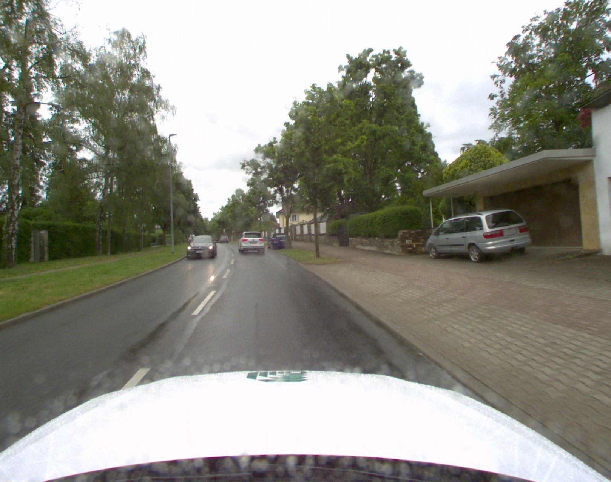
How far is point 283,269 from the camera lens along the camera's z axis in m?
14.9

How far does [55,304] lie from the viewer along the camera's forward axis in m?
7.54

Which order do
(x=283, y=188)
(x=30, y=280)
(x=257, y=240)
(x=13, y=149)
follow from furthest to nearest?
(x=283, y=188) > (x=257, y=240) > (x=13, y=149) > (x=30, y=280)

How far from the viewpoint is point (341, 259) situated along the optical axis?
17.3 metres

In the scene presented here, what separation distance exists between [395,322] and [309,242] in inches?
1159

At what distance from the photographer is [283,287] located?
10.1 metres

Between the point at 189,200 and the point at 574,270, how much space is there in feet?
153

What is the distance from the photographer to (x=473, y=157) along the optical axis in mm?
20150

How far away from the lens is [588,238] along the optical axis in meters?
12.2

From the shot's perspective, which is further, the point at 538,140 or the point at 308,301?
the point at 538,140

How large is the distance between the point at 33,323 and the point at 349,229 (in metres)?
23.2

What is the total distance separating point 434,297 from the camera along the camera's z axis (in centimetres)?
768

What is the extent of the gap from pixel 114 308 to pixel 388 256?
43.0 ft

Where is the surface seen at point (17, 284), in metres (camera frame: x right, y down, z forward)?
(-8.14, 1.22, 9.64)

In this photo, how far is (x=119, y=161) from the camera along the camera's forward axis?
26041 millimetres

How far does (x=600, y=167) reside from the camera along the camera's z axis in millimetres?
11681

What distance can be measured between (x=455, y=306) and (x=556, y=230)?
949 cm

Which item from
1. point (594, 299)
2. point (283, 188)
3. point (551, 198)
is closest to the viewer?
point (594, 299)

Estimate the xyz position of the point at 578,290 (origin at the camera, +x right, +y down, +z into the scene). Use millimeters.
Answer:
(4981, 895, 7304)

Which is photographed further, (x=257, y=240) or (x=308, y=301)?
(x=257, y=240)

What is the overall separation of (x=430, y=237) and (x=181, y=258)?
13.9 m

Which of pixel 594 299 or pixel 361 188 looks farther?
pixel 361 188

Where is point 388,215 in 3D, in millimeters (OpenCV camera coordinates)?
(4371, -1356, 20270)
